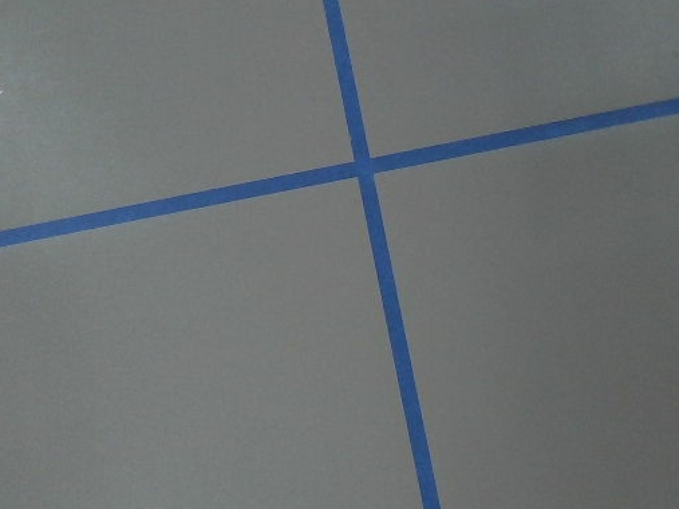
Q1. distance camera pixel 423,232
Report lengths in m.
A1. 0.38 meters.

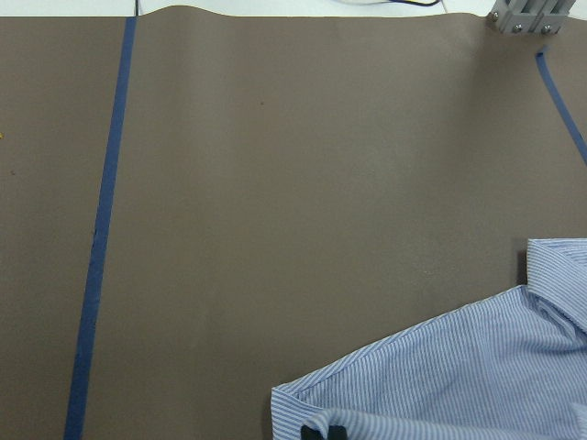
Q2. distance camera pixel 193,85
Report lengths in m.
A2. 0.37 meters.

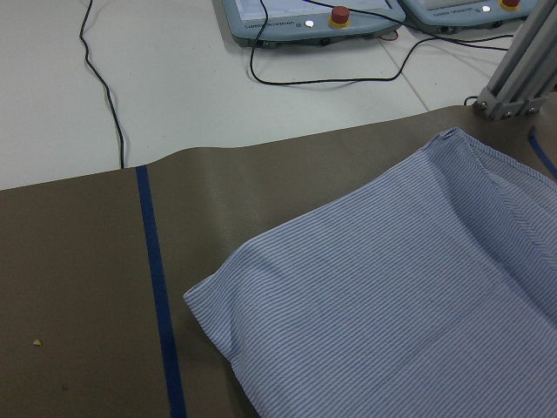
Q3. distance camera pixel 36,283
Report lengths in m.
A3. 0.31 meters.

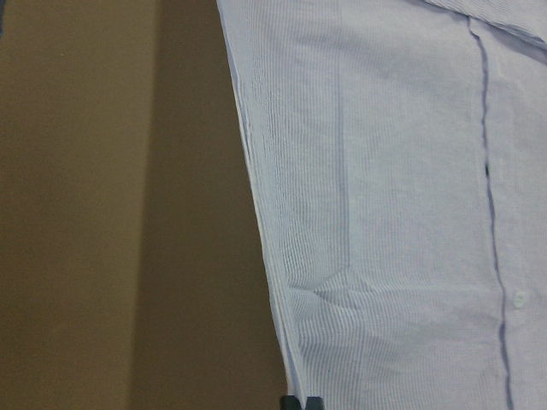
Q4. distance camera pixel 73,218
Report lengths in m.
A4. 0.23 meters.

